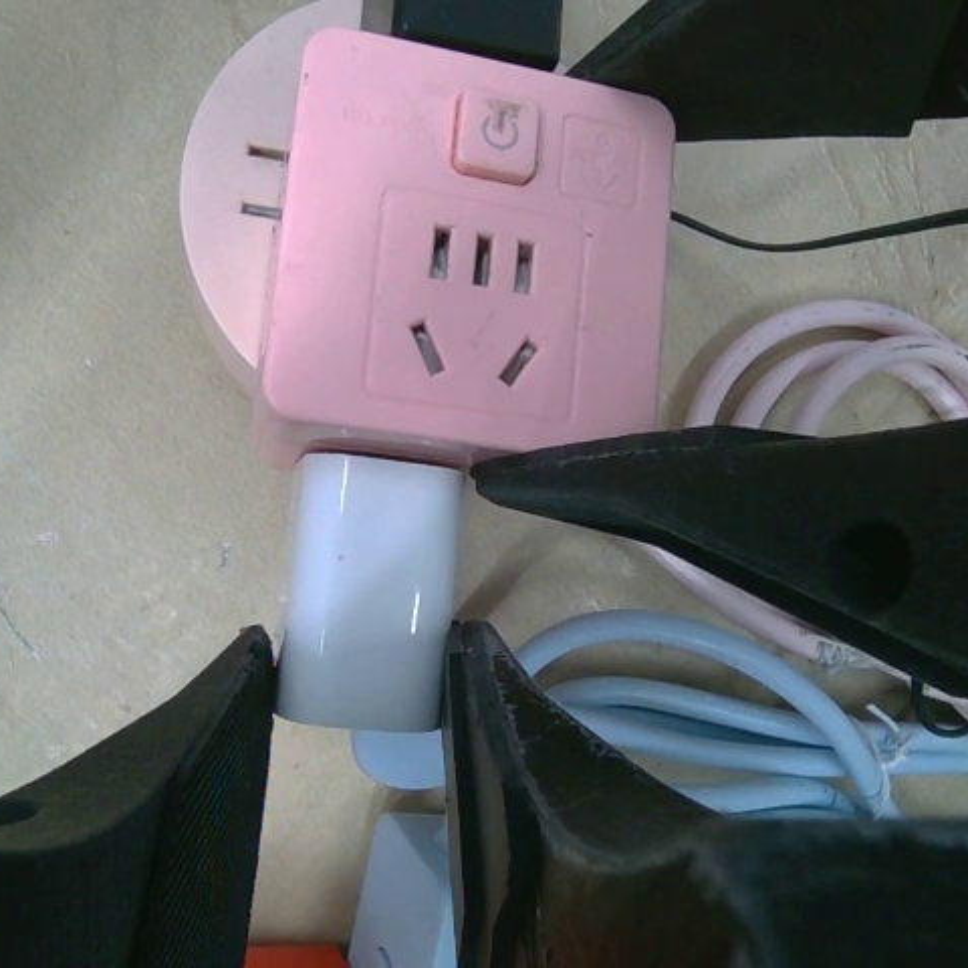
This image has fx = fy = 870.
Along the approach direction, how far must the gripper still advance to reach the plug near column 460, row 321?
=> about 21 millimeters
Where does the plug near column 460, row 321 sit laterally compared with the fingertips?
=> 14 millimeters right
